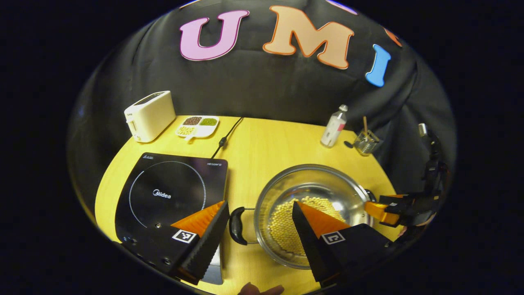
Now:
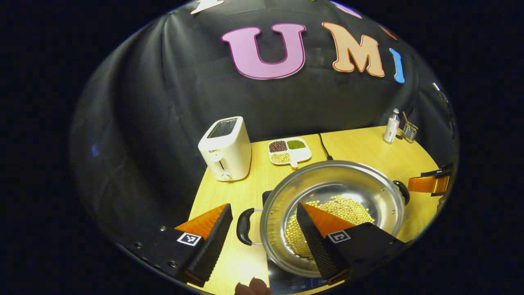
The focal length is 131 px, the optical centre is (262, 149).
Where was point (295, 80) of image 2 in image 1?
[224, 62]
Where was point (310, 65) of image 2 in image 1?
[241, 48]
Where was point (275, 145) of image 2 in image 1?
[191, 120]
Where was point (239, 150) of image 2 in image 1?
[149, 117]
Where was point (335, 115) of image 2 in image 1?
[263, 102]
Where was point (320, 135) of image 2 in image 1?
[241, 119]
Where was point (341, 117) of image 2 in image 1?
[271, 105]
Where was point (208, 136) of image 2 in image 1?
[136, 103]
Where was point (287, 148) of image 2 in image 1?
[197, 123]
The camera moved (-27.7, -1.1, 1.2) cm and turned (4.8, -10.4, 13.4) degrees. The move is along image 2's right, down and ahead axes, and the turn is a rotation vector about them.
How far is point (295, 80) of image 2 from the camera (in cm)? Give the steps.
Same point in image 1: (224, 62)
Lens distortion: too large to triangulate
Depth by eye ≈ 41.4 cm
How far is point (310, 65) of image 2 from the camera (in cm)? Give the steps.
Same point in image 1: (241, 48)
Lens distortion: too large to triangulate
Depth by eye ≈ 36.5 cm
